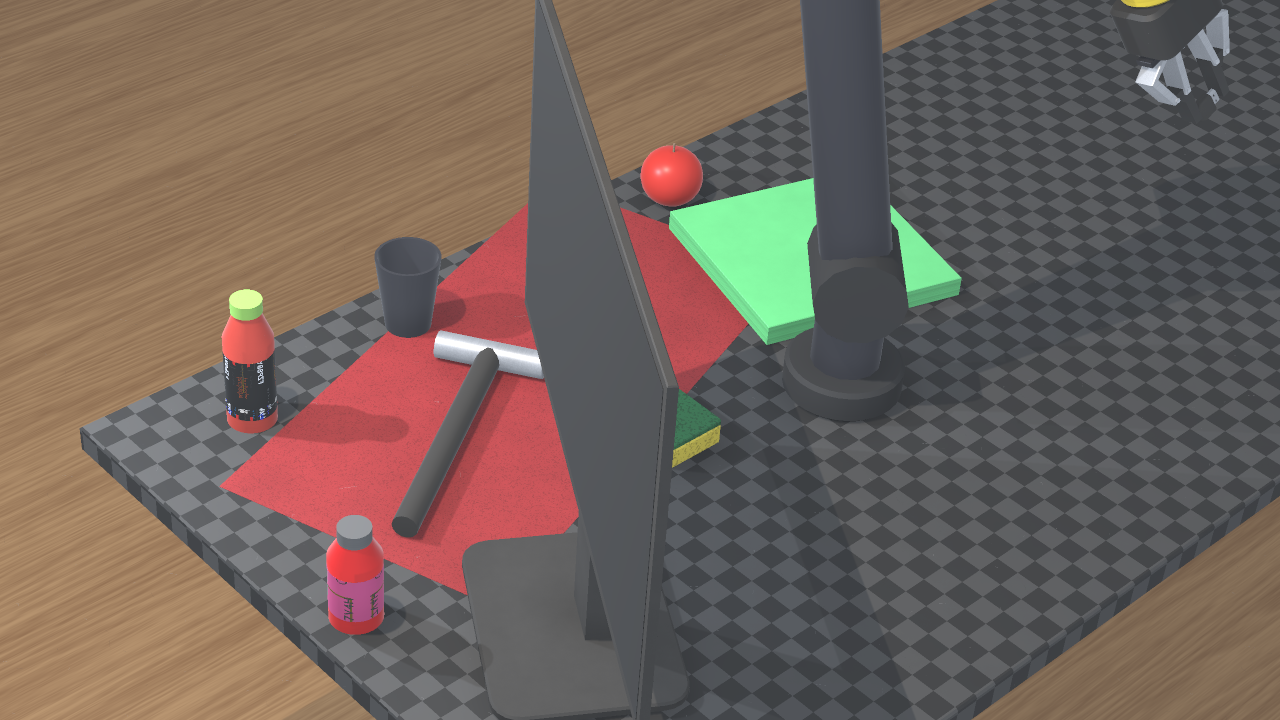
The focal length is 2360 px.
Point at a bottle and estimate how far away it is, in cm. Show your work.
Pixel: (355, 577)
Edge pixels: (327, 575), (383, 575)
Size in pixels = 383 - 327 = 56 px
Physical size: about 4.7 cm
Distance from the camera = focal length * physical size / size in pixels = 2360 * 4.7 / 56 = 198.1 cm
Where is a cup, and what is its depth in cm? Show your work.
Pixel: (407, 284)
Edge pixels: (404, 237), (420, 335)
Size in pixels = sqrt((420 - 404)^2 + (335 - 237)^2) = 99 px
Physical size: about 9.8 cm
Distance from the camera = focal length * physical size / size in pixels = 2360 * 9.8 / 99 = 233.6 cm
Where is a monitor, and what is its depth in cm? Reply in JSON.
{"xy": [602, 442], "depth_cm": 179.4}
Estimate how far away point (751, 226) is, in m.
2.495
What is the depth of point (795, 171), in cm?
262.6
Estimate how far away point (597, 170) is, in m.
1.732
